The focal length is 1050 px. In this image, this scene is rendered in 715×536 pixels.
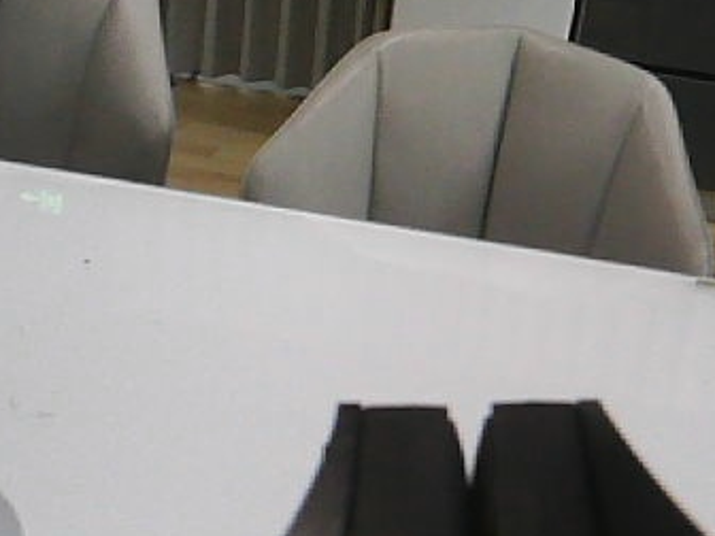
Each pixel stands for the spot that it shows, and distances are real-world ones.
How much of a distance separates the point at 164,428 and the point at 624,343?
0.362 metres

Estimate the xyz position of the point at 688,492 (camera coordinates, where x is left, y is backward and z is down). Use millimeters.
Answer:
(-199, -627, 135)

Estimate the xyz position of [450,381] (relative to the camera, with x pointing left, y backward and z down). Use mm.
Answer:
(-63, -719, 78)

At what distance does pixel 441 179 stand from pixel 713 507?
0.576 m

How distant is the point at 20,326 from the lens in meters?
0.728

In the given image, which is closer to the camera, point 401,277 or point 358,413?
point 358,413

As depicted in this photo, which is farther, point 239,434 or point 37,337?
point 37,337

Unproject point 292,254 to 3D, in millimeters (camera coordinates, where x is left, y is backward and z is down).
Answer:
(54, -890, -12)

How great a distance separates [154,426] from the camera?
636mm

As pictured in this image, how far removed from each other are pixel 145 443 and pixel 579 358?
325mm

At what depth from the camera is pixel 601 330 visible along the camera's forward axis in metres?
0.819

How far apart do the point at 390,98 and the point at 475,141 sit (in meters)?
0.103

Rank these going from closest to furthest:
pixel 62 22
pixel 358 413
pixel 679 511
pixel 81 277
pixel 679 511 → pixel 358 413 → pixel 81 277 → pixel 62 22

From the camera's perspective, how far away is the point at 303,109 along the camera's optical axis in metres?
1.102

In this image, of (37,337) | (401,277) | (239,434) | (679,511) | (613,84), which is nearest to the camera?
(679,511)

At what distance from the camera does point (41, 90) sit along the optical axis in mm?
1259

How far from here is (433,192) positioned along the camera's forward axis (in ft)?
3.697

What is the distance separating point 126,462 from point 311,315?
21.8 cm

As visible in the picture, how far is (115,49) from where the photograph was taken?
1211 millimetres

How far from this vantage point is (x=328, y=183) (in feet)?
3.596

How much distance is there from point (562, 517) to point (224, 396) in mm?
585

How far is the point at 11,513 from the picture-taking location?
0.534 m

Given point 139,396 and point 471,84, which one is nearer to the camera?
point 139,396
